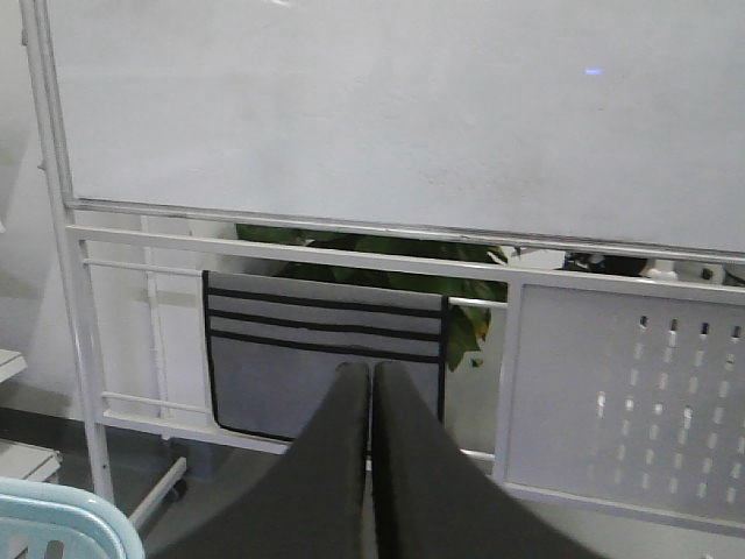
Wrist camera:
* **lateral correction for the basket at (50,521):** left
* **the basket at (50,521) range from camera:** 28.7 centimeters
